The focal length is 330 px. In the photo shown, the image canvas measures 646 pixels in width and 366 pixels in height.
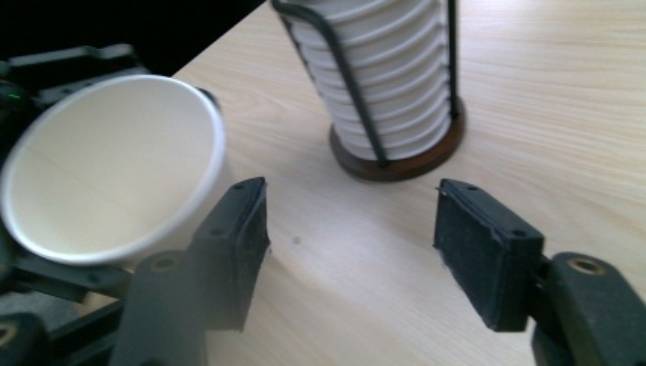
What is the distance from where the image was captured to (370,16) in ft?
0.521

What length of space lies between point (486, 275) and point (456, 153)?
6.82 inches

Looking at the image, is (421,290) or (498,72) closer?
(421,290)

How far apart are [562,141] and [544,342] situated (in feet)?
0.627

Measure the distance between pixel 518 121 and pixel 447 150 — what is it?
0.058 meters

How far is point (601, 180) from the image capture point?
0.187m

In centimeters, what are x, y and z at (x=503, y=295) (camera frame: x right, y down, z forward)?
(3.9, 2.5, 7.2)

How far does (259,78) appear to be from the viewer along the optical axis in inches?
16.05

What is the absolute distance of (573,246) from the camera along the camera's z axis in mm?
171

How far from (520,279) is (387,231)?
0.475ft

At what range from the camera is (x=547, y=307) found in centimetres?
6.5

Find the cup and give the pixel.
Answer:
[107, 168]

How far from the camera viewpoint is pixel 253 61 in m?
0.444

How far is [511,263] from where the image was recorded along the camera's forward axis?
69mm

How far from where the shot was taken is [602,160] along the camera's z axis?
0.194m

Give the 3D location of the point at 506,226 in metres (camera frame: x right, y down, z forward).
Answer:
(0.041, 0.010, 0.073)

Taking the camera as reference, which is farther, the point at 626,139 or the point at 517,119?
the point at 517,119

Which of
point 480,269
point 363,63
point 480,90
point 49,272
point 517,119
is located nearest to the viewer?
point 480,269
